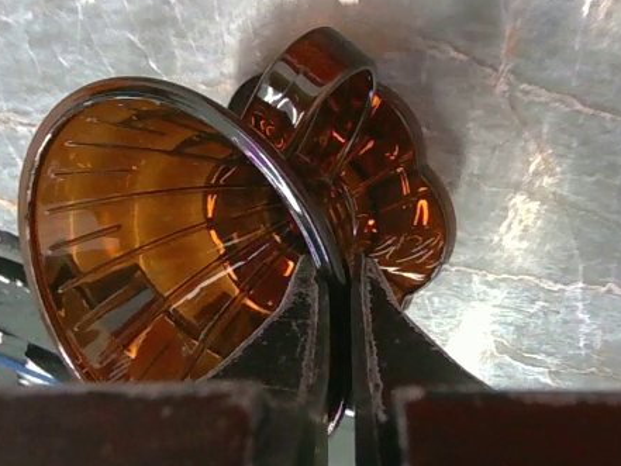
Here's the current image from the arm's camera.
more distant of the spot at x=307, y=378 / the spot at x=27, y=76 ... the spot at x=27, y=76
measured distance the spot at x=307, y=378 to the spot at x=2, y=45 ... 22.6 centimetres
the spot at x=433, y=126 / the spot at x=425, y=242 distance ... 4.7 centimetres
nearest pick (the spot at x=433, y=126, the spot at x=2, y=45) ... the spot at x=433, y=126
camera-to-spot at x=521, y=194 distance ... 20.3 centimetres
